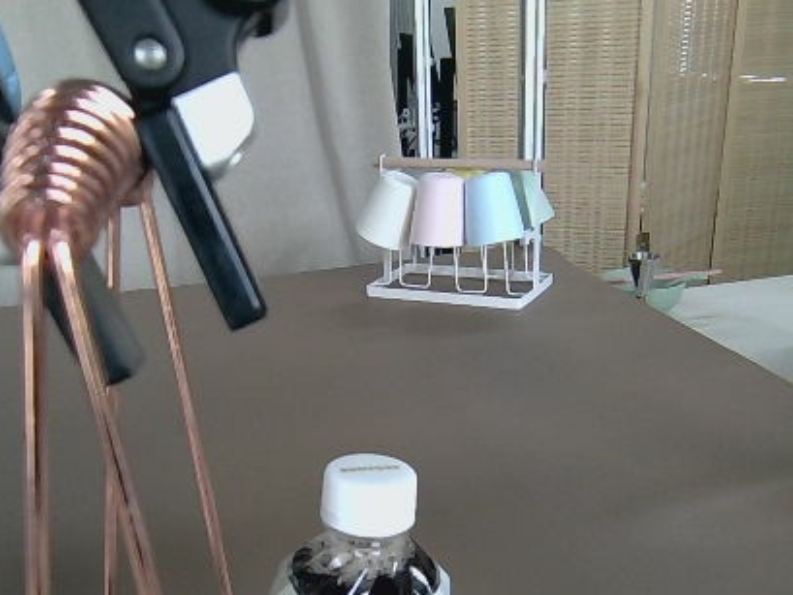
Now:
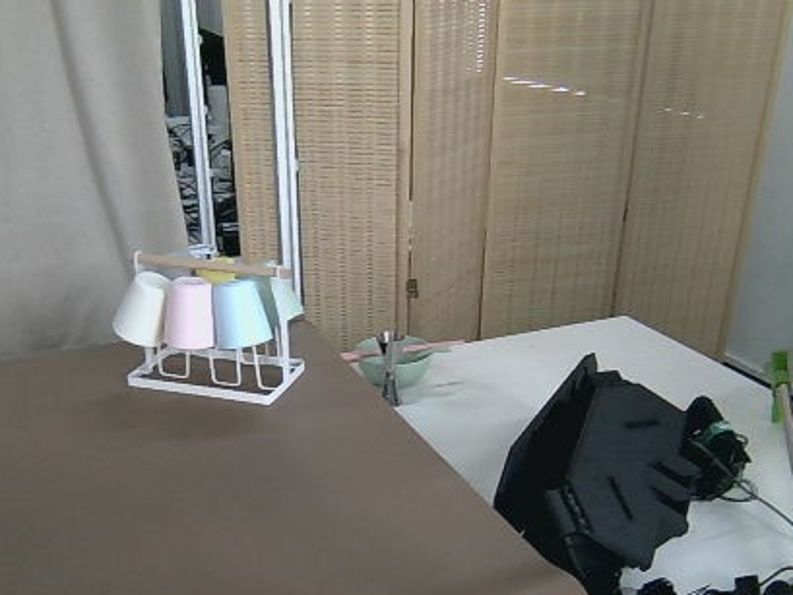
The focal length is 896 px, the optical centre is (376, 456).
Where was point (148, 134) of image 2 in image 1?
[375, 86]
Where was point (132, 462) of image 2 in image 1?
[382, 350]
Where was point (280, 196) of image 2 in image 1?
[527, 108]
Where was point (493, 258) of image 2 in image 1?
[725, 223]
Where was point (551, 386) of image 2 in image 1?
out of view
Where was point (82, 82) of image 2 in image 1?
[315, 32]
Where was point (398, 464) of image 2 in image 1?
[679, 353]
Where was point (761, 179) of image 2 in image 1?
out of view
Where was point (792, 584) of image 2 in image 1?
out of view
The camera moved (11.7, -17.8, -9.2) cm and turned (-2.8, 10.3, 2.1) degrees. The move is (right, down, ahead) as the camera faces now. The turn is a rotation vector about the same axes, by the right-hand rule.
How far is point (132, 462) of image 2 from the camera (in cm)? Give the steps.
In image 1: (382, 350)
Lens distortion: small
With the camera's turn undone = (382, 350) rotated by (2.8, -10.3, -2.1) degrees = (214, 306)
Parallax in y = 306 - 462 = -156 px
Pixels from centre = 306 - 456 = -150 px
Depth = (focal length × move down - pixels from centre × move ahead) / parallax = (896 × (-17.8) - (-150) × (-9.2)) / (-156) = (-15948.8 - 1380) / (-156) = -17328.8 / (-156) = 111.1 cm
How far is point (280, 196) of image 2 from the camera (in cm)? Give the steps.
In image 1: (527, 108)
Lens distortion: small
With the camera's turn undone = (527, 108) rotated by (2.8, -10.3, -2.1) degrees = (352, 59)
Parallax in y = 59 - 196 = -137 px
Pixels from centre = 59 - 456 = -397 px
Depth = (focal length × move down - pixels from centre × move ahead) / parallax = (896 × (-17.8) - (-397) × (-9.2)) / (-137) = (-15948.8 - 3652.4) / (-137) = -19601.2 / (-137) = 143.1 cm
